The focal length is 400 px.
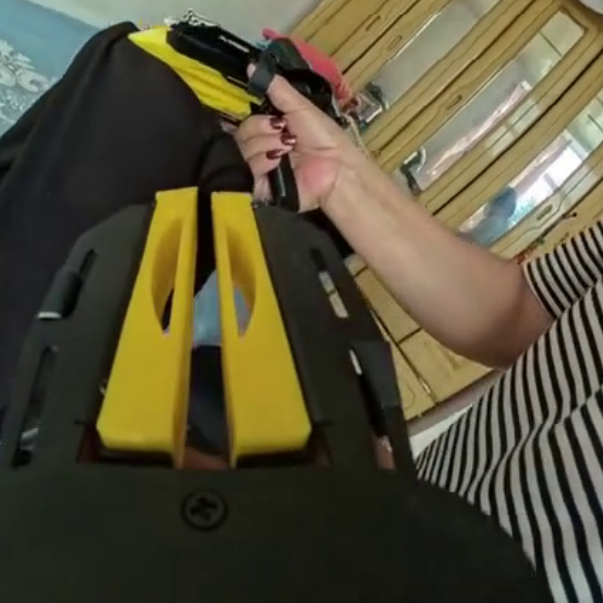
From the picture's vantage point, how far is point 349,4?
1.487 meters

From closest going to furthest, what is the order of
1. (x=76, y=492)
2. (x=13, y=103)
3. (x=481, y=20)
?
1. (x=76, y=492)
2. (x=13, y=103)
3. (x=481, y=20)

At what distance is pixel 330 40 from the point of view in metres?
1.547

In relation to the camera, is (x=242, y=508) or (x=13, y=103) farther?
(x=13, y=103)

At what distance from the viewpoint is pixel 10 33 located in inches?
21.52

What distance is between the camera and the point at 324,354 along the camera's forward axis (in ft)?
0.268

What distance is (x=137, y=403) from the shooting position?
0.221 ft

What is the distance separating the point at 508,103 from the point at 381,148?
60.1cm

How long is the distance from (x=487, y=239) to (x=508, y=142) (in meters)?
0.415

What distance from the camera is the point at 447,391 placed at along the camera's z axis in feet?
6.190

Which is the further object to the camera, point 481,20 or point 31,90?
point 481,20

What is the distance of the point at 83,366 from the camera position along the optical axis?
69mm

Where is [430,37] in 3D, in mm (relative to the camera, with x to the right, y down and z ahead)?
(626, -1096, 1474)

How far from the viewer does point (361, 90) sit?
5.189ft

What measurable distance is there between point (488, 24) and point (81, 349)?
1.946 m

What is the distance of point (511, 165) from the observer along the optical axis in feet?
5.033

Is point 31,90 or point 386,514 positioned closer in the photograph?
point 386,514

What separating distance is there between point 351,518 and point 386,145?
1.778 metres

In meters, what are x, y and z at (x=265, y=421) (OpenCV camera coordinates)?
(-0.006, 0.022, 0.071)

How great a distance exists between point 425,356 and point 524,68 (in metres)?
1.328

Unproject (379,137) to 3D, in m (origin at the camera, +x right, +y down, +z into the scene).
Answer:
(0.361, -0.692, 1.644)

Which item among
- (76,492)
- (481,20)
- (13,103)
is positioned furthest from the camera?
(481,20)
